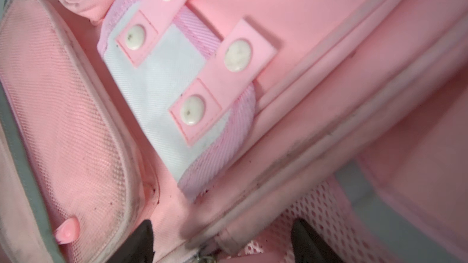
### By how much should the gripper move forward to bring its tips level with the bag at (339, 55), in centimeters?
approximately 0.9 centimeters

### Should the gripper go up or down in the onboard camera view so it's aimed squarely at the bag at (339, 55)?
up

### Which side of the fingers is the bag at (339, 55) on, and how far over, in centimeters?
4.1 centimeters to the right

